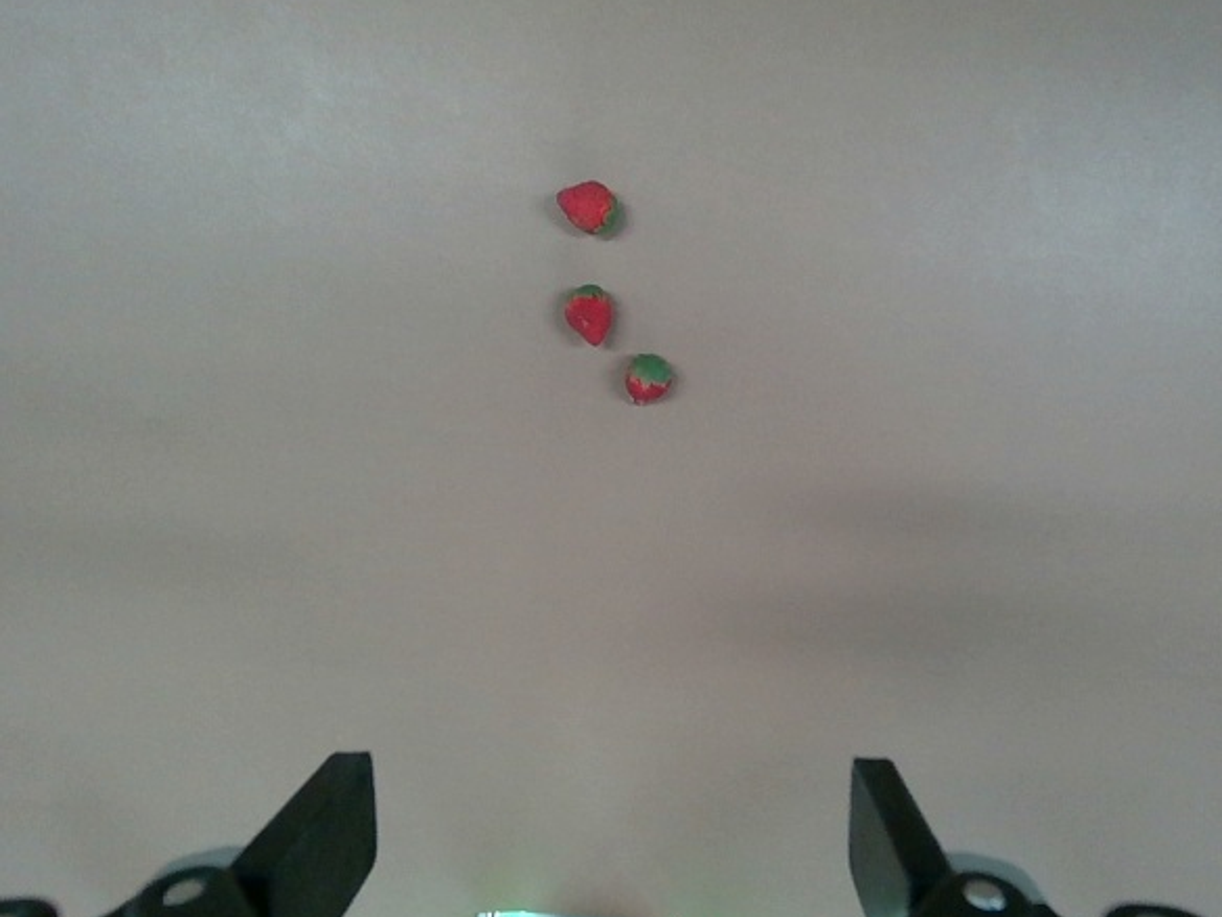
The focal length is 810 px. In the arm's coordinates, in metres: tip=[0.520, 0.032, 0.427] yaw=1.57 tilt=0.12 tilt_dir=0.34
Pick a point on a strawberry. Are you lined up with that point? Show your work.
Strawberry: at (589, 204)
Spot straight below the gripper: (628, 427)
Gap right in the image ≈ -0.021 m
Gap up in the image ≈ 0.150 m
Image right, in the arm's axes = (cos(yaw), sin(yaw)) = (cos(1.57), sin(1.57)) = (0.001, 1.000)
Image up, in the arm's axes = (-sin(yaw), cos(yaw)) = (-1.000, 0.001)
Move = gap right · image right + gap up · image up = -0.021 · (0.001, 1.000) + 0.150 · (-1.000, 0.001) = (-0.150, -0.021) m
Goal = tip + move = (0.520, 0.032) + (-0.150, -0.021) = (0.370, 0.011) m
Distance to move = √((-0.150)² + (-0.021)²) = 0.151 m
Lined up (within 0.02 m)? 0.151 ≥ 0.02, so no
